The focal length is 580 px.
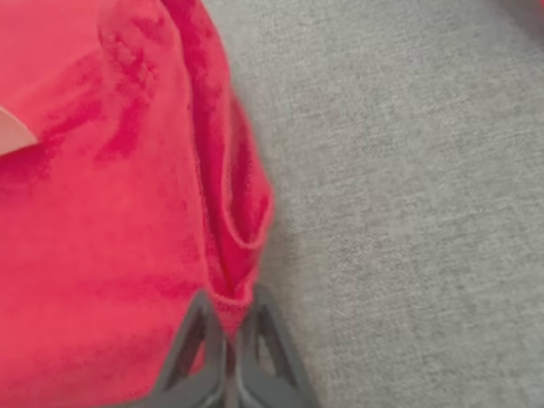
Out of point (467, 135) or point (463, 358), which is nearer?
point (463, 358)

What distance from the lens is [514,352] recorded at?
11.0cm

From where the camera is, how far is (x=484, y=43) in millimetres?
177

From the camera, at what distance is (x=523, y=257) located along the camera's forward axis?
0.408ft

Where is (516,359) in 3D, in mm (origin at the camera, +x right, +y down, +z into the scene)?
(47, 30, 109)

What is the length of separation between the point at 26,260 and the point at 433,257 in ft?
0.319

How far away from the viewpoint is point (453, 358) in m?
0.112

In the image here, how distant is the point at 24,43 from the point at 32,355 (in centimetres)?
12.7

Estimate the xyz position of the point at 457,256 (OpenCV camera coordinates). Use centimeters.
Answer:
(4.1, 1.2, 12.8)

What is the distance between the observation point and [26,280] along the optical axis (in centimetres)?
13.6

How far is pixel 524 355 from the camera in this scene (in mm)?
110

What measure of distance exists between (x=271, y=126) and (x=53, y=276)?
2.89 inches

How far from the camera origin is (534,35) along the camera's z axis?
0.175m

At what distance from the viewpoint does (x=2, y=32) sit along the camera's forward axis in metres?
0.215

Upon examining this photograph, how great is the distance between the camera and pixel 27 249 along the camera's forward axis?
0.466ft

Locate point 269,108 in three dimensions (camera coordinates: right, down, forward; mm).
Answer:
(-1, -28, 174)

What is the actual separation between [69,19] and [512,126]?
0.494 feet

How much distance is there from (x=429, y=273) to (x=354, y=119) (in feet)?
0.183
